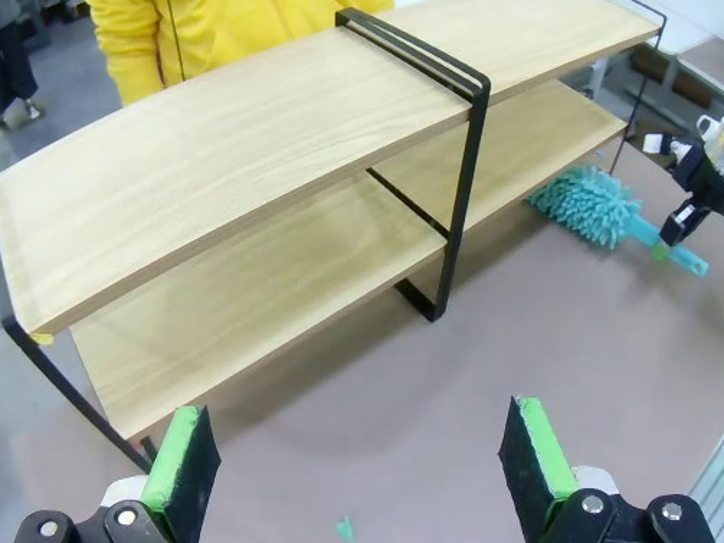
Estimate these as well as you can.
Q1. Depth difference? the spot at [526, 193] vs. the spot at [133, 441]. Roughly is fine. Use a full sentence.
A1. Depth-wise, the spot at [526, 193] exceeds the spot at [133, 441] by 19 cm.

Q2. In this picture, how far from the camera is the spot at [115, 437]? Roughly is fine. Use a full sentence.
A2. Looking through the camera, the spot at [115, 437] is about 42 cm away.

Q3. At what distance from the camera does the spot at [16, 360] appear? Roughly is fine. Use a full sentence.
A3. The camera is separated from the spot at [16, 360] by 140 cm.

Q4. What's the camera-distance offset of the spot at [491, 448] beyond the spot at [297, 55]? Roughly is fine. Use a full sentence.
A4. Behind the spot at [297, 55], at a greater camera distance, sits the spot at [491, 448], by 9 cm.

